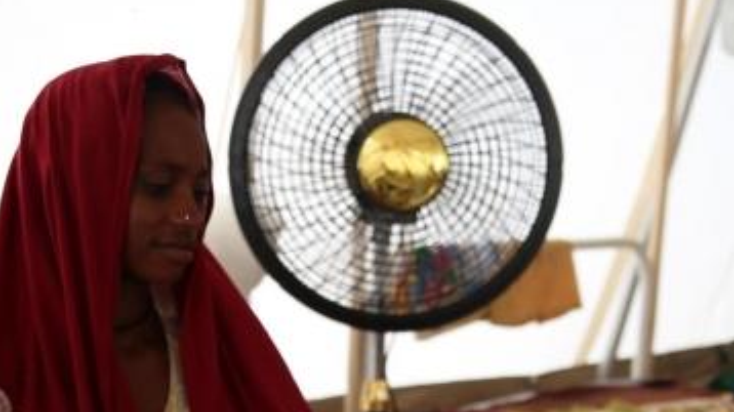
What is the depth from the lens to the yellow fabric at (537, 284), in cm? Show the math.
Edges: (570, 244), (495, 326)
Actual size across the line of sight ~ 35.5 cm
Apparent size = sqrt((570 - 495)**2 + (326 - 244)**2) = 111 px
Focal length ~ 1400 px
Distance from the camera = focal length * actual size / apparent size = 1400 * 35.5 / 111 = 447.7 cm
